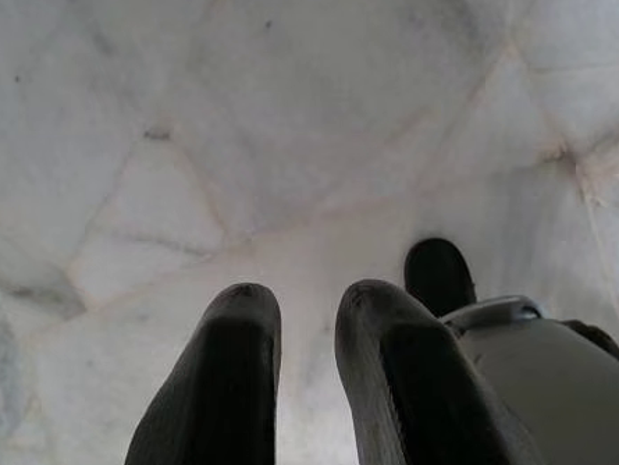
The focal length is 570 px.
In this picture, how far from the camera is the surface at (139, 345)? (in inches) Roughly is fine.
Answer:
The depth is 27in.
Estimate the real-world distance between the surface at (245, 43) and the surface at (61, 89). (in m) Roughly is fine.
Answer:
Looks like 0.25m.
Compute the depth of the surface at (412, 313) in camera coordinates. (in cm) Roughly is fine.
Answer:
8cm from the camera.
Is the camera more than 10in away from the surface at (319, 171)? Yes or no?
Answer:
yes
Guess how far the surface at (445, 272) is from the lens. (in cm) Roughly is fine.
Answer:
Roughly 65cm.
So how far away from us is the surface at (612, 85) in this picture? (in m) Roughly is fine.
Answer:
Estimated at 0.65m.
